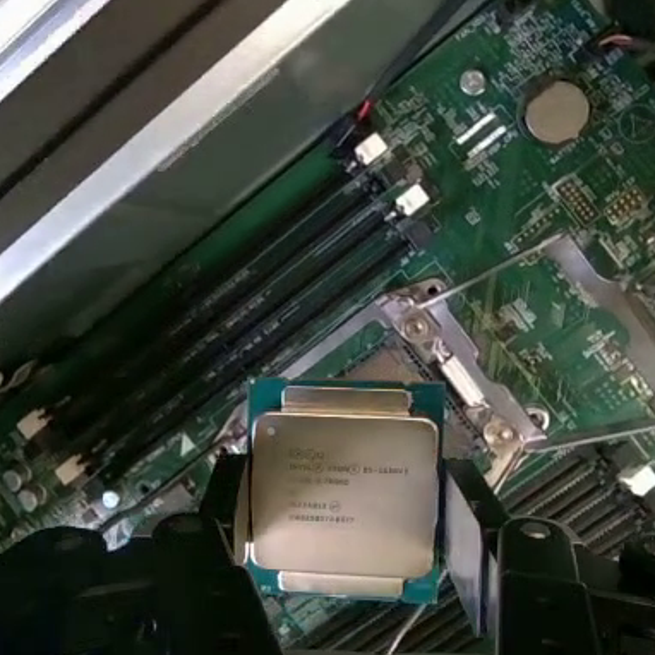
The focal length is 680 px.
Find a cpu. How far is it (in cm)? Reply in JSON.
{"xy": [342, 491], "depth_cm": 13.9}
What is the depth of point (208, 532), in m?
0.105
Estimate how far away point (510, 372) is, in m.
0.229
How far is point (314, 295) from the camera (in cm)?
23.2
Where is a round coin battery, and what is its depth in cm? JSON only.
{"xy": [556, 110], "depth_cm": 21.4}
